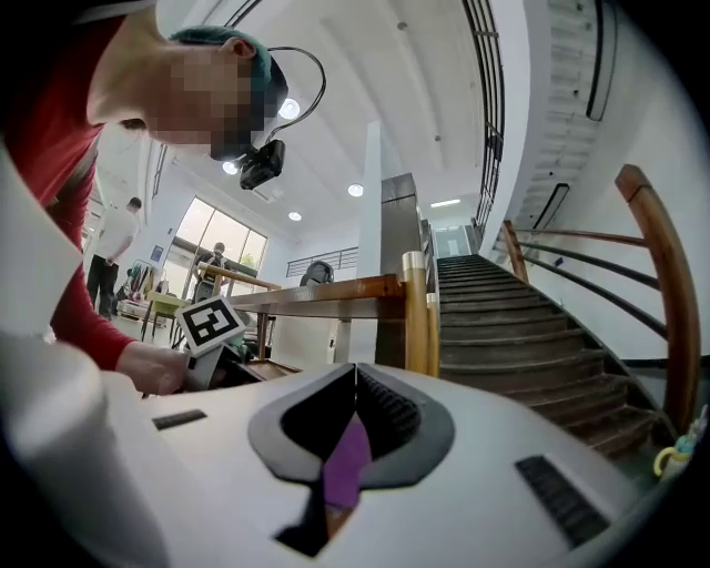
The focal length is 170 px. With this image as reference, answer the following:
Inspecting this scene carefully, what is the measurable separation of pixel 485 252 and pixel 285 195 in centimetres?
531.0

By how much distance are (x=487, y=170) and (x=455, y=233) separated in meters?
2.20

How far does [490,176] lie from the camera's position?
6.579 ft

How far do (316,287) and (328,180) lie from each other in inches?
197.18

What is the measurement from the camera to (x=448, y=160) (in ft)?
11.61

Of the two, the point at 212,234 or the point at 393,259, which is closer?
the point at 393,259

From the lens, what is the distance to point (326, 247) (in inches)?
211.91

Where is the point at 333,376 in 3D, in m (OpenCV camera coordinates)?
(-0.014, 0.052, 0.086)

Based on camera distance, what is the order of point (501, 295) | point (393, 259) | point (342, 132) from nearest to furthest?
point (393, 259), point (501, 295), point (342, 132)

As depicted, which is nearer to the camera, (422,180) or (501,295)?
(501,295)

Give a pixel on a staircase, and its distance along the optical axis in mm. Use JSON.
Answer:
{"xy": [510, 322], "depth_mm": 867}

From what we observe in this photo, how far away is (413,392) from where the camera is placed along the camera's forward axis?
0.216 feet

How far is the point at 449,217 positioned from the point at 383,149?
440.8cm

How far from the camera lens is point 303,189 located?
4.36 metres

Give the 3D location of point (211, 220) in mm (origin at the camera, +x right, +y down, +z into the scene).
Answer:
(-4134, -1762, 3645)

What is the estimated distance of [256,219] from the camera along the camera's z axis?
4886 mm

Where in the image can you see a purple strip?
(347,459)

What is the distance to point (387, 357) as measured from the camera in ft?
1.58

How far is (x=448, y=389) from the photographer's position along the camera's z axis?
64 mm
